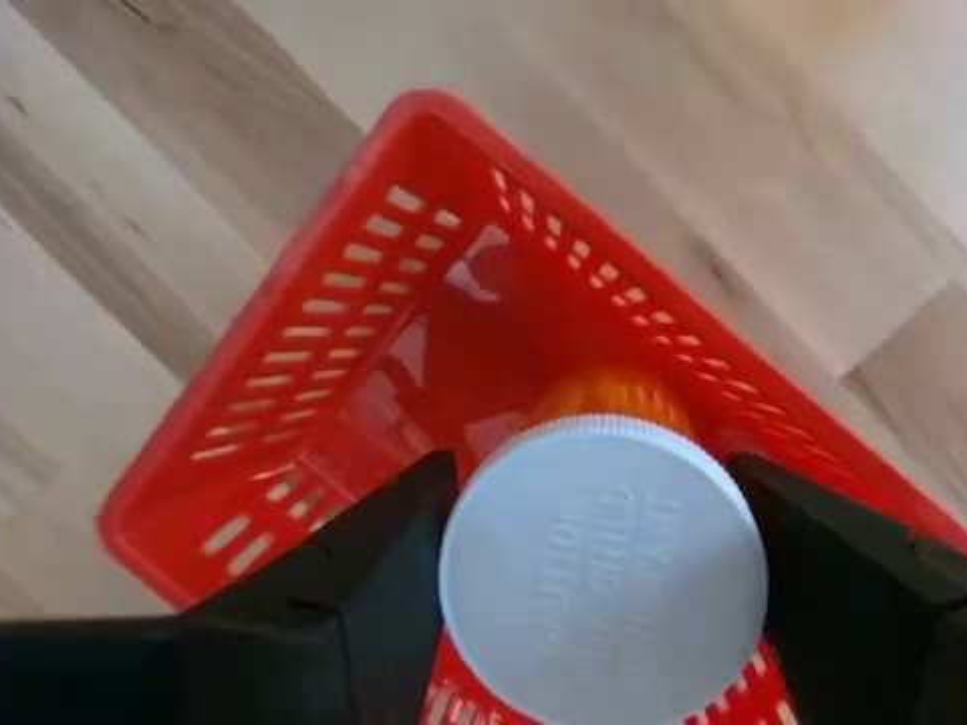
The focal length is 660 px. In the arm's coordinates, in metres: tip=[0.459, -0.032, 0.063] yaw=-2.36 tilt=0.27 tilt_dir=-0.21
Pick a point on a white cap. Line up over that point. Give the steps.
White cap: pixel (472, 570)
Where the gripper would land: (603, 474)
Gap right in the image ≈ -0.016 m
Gap up in the image ≈ -0.006 m
Image right, in the arm's axes = (cos(yaw), sin(yaw)) = (cos(-2.36), sin(-2.36)) = (-0.710, -0.704)
Image up, in the arm's axes = (-sin(yaw), cos(yaw)) = (0.704, -0.710)
Move = gap right · image right + gap up · image up = -0.016 · (-0.710, -0.704) + (-0.006) · (0.704, -0.710) = (0.007, 0.016) m
Target = tip + move = (0.459, -0.032) + (0.007, 0.016) = (0.466, -0.016) m
Distance to move = √(0.007² + 0.016²) = 0.017 m
Already lined up (within 0.02 m)? 0.017 < 0.02, so yes
